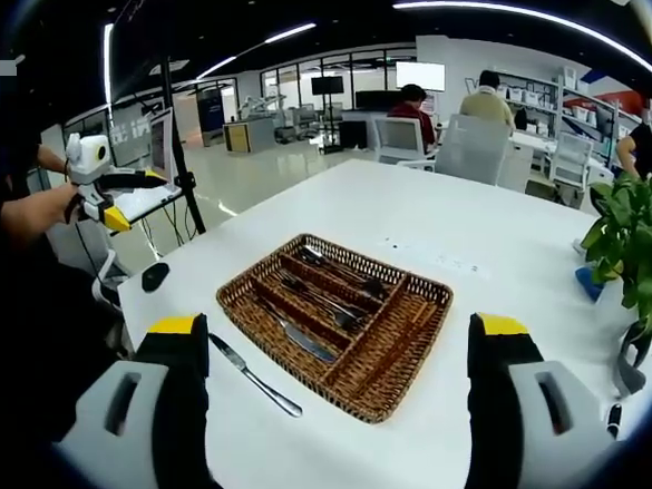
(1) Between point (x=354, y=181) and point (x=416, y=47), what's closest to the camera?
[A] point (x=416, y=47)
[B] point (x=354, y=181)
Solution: B
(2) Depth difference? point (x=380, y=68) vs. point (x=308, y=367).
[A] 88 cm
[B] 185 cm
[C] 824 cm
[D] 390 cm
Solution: D
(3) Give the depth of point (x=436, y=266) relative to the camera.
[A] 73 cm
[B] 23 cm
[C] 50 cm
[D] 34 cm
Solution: C
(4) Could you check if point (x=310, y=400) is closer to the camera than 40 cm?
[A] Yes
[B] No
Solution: A
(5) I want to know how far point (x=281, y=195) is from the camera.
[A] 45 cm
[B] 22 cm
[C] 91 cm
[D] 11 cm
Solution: C
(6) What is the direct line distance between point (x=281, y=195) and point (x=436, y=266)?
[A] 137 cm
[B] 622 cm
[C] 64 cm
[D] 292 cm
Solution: C
